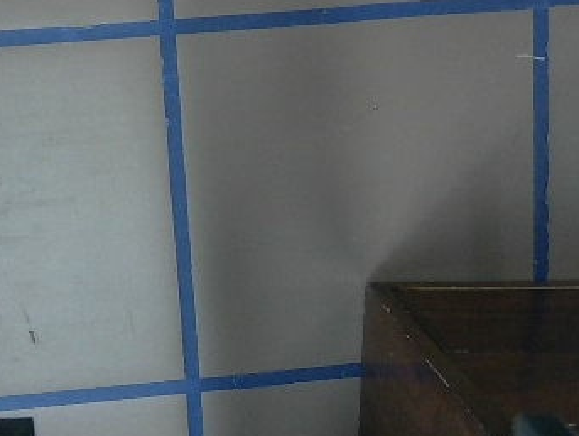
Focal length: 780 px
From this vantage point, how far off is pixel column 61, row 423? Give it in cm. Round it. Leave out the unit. 53
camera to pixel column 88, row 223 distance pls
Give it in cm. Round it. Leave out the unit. 50
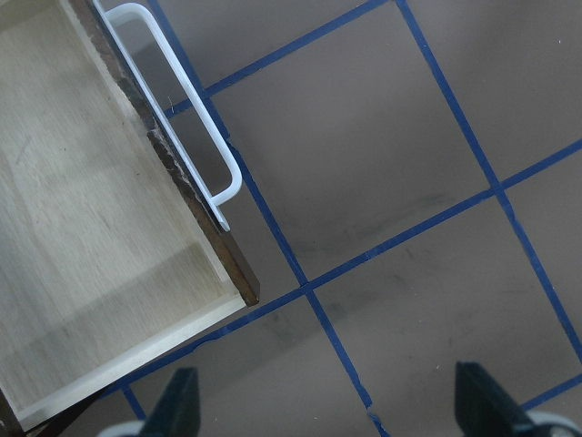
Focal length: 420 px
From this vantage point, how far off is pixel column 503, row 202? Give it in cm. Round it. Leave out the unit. 47
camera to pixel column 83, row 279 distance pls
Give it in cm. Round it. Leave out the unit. 35
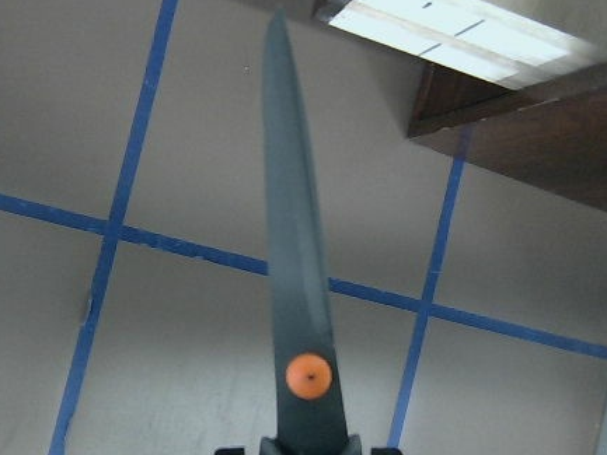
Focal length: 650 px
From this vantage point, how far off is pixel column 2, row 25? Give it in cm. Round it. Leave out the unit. 40
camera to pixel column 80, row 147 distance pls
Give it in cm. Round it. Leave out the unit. 41
